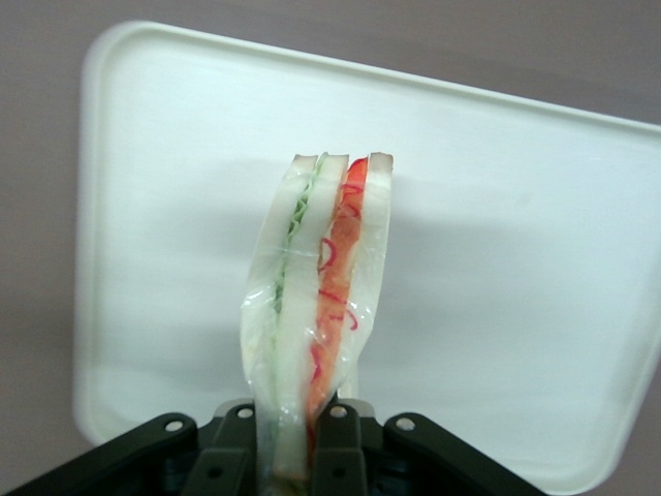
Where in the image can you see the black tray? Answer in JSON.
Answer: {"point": null}
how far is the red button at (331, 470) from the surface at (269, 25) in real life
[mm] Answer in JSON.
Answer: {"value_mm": null}
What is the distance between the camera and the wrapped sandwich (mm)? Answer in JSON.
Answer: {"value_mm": 122}
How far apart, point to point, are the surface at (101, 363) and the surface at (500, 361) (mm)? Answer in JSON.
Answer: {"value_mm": 272}
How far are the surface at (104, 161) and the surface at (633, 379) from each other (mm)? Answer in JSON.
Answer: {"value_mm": 389}
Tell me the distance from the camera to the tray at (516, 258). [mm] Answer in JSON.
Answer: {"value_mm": 265}
